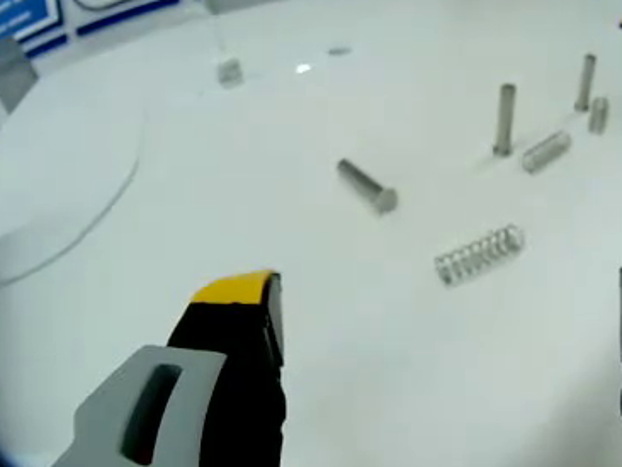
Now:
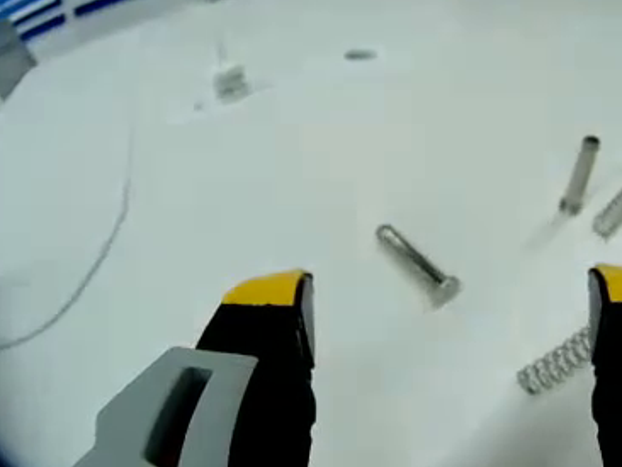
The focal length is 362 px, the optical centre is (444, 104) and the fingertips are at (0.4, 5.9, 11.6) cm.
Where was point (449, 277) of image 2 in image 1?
[388, 188]
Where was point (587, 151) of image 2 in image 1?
[505, 97]
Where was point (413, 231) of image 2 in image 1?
[365, 162]
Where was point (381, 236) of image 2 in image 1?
[340, 169]
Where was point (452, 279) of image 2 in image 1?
[391, 190]
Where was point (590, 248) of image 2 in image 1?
[518, 180]
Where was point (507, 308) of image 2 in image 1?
[438, 216]
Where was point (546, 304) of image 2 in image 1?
[472, 215]
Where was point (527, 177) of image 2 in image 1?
[469, 130]
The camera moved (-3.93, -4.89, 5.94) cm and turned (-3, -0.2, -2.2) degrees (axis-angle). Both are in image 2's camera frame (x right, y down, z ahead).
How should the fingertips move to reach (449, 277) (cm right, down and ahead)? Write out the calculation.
Same point in image 1: (388, 188)
Lens distortion: too large to triangulate
Estimated depth ≈ 17.4 cm
Right of the camera ≈ 0.3 cm
Down from the camera ≈ 9.1 cm
Offset = (right, down, depth) - fingertips = (0.3, 9.1, 17.4) - (0.4, 5.9, 11.6) = (-0.1, 3.2, 5.8) cm
Would the fingertips close on that exact spot? no
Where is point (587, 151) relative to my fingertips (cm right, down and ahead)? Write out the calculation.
Same point in image 1: (505, 97)
Lens distortion: too large to triangulate
Estimated depth ≈ 20.6 cm
Right of the camera ≈ 8.6 cm
Down from the camera ≈ 2.9 cm
Offset = (right, down, depth) - fingertips = (8.6, 2.9, 20.6) - (0.4, 5.9, 11.6) = (8.2, -3.0, 9.0) cm
Would the fingertips close on that exact spot? no
